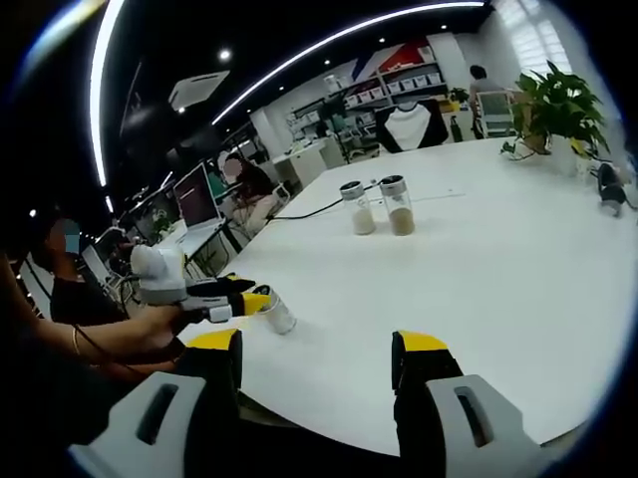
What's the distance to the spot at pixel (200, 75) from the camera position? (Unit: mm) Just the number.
1887
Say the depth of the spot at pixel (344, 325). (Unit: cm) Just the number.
31.0
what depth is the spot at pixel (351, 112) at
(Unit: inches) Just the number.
175.4
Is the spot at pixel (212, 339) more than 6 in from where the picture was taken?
no
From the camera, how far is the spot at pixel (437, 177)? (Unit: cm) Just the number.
59.6
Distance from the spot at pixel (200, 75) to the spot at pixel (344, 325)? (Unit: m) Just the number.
3.285
